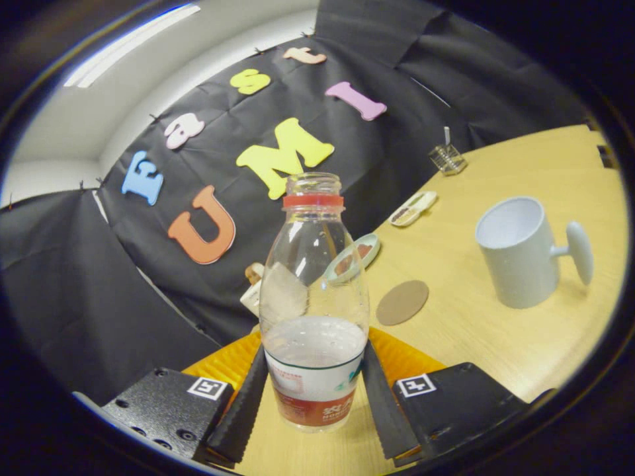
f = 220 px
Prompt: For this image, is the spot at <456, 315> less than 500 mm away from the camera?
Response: Yes

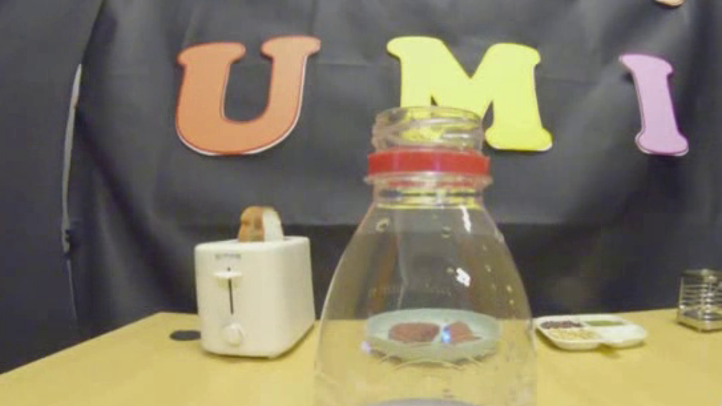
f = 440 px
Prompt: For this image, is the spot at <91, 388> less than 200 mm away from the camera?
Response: No

